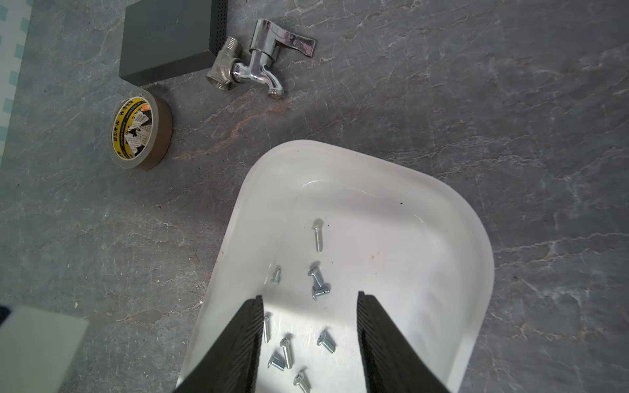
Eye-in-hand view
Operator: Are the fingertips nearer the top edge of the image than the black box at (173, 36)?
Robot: No.
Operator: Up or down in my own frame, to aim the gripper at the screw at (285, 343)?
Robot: Shift down.
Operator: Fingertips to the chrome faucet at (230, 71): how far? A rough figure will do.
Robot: The gap is 9 in.
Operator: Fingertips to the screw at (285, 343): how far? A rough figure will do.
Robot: The gap is 6 in.
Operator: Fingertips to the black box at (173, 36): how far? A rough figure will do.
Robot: The gap is 13 in.
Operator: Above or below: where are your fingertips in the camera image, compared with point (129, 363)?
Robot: The fingertips appear above point (129, 363) in the camera image.
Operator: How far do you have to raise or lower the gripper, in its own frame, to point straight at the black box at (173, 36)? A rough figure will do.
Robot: Go 5 in up.
